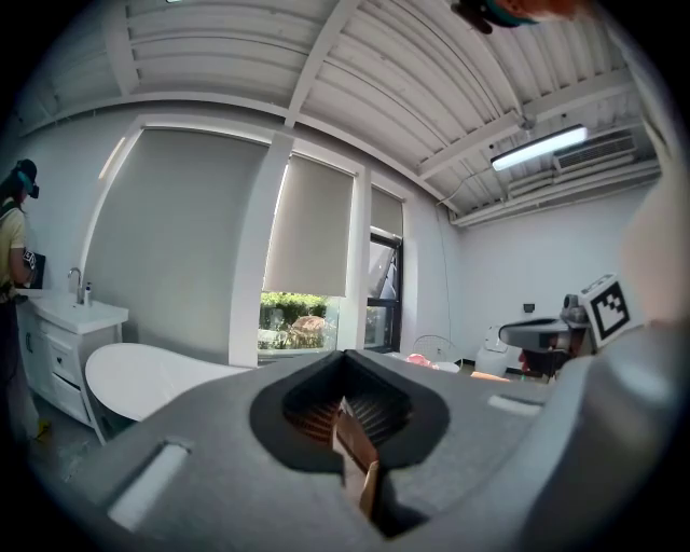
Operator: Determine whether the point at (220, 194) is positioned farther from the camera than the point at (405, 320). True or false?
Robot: False
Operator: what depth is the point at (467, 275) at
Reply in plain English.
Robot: 2.56 m.
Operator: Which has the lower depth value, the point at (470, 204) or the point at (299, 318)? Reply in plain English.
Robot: The point at (299, 318) is the nearer one.
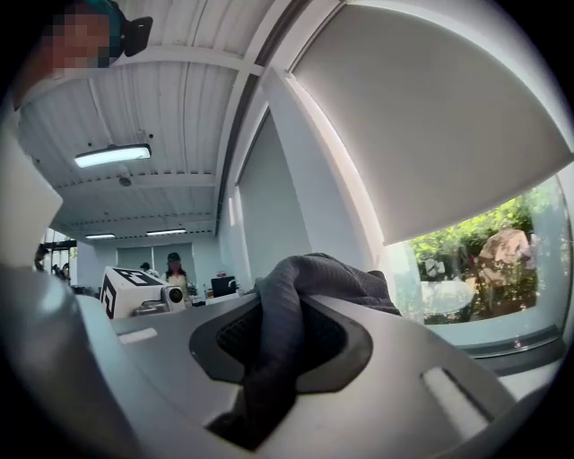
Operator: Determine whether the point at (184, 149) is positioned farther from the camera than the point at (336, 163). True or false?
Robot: True
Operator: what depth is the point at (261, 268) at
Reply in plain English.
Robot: 1.47 m.
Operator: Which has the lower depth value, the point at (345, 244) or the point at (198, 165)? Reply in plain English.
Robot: The point at (345, 244) is the nearer one.
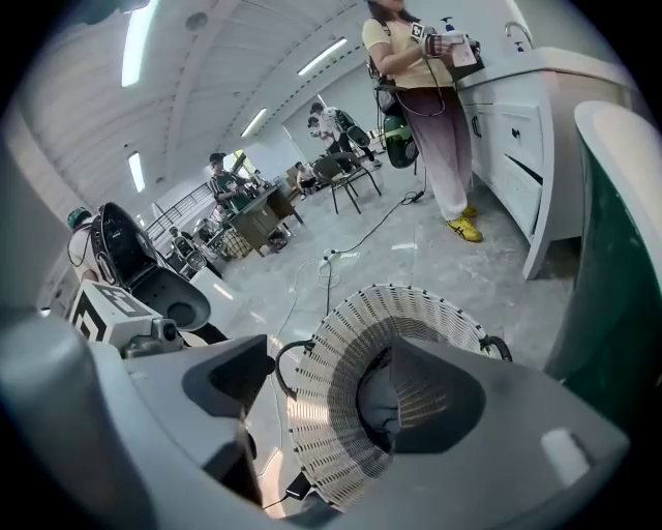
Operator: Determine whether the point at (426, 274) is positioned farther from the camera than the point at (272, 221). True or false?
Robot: False
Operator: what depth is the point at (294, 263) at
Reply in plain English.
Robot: 1.60 m.
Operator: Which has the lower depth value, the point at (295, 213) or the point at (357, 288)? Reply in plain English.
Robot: The point at (357, 288) is the nearer one.
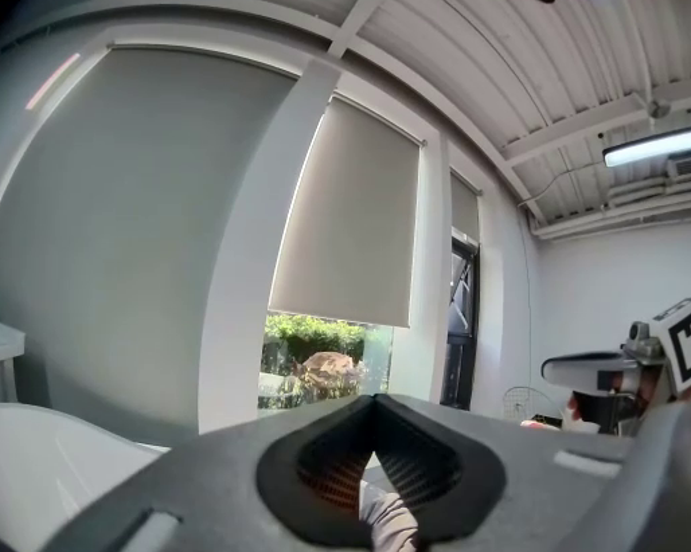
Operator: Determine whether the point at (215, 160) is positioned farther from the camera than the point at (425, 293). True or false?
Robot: False
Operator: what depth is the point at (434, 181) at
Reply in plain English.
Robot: 1.22 m.
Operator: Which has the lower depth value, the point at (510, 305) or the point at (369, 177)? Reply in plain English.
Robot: The point at (369, 177) is the nearer one.
